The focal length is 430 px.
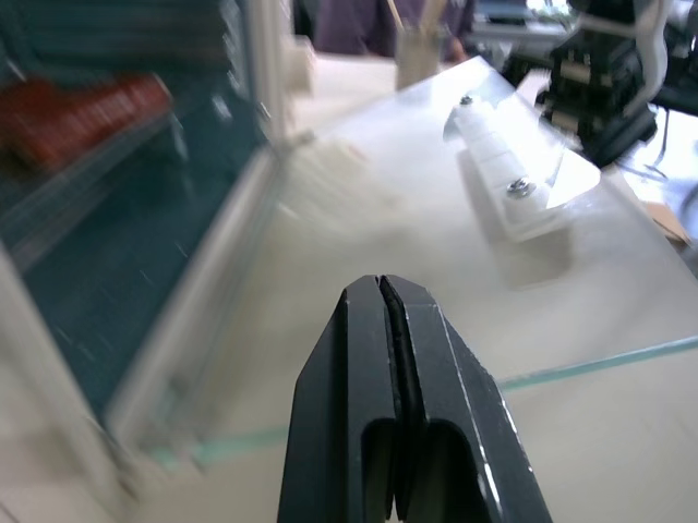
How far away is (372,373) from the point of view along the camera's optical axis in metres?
0.064

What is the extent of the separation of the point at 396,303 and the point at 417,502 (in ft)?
0.105

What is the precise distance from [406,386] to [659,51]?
0.285 metres

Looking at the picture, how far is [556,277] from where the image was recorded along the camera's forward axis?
248 mm

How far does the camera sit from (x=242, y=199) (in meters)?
0.295

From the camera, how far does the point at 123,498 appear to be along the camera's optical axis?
0.147 metres

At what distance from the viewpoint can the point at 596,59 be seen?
25.1cm

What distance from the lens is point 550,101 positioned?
0.939 ft

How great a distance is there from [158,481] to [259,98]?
289 millimetres

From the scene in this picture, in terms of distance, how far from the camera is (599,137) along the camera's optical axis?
0.887 ft

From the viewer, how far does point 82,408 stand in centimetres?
12.6

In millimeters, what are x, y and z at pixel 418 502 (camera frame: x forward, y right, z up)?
(63, 10, -36)

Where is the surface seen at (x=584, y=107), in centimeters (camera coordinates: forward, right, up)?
(27.0, 14.9, 9.9)

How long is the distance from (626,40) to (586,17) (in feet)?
0.092

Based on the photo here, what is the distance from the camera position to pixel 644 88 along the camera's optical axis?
257 millimetres

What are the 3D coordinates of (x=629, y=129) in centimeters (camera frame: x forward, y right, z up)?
(26.8, 17.7, 8.5)

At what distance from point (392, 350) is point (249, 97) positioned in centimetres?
32.6
